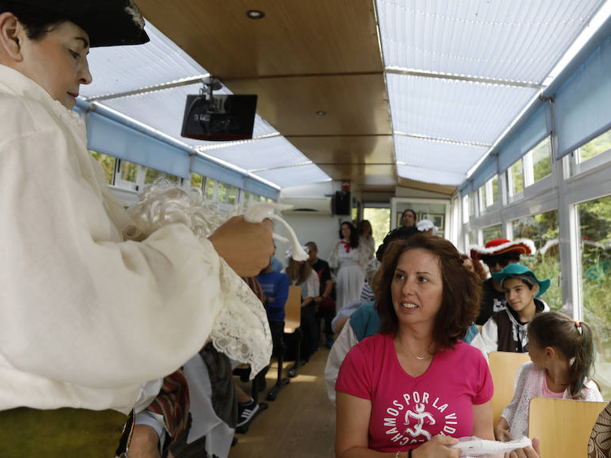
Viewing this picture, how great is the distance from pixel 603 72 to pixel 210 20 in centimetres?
222

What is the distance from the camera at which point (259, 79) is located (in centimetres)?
364

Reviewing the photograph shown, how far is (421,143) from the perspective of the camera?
18.5 feet

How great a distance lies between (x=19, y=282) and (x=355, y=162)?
22.5 ft

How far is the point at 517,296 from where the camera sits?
3050 mm

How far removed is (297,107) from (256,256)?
12.3 feet

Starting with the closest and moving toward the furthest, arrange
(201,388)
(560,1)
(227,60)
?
(560,1) → (201,388) → (227,60)

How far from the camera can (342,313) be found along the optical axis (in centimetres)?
320

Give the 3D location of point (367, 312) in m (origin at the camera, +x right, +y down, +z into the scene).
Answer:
(0.31, 0.41, 2.32)

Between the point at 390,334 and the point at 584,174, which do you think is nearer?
the point at 390,334

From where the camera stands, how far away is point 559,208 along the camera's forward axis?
144 inches

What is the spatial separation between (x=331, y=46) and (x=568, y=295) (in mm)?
2461

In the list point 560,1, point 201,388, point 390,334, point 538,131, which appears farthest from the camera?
point 538,131

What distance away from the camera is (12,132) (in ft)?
1.91

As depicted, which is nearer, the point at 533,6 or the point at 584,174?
the point at 533,6

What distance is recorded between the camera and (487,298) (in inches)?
132

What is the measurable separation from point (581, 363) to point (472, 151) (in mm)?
3984

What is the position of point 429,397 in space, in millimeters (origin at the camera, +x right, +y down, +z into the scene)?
(434, 591, 1640)

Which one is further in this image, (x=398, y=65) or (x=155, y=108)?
(x=155, y=108)

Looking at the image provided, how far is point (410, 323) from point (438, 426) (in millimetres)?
374

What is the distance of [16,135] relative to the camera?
0.58 m

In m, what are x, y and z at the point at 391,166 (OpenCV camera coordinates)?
(1.38, -1.00, 7.48)

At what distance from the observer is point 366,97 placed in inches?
157
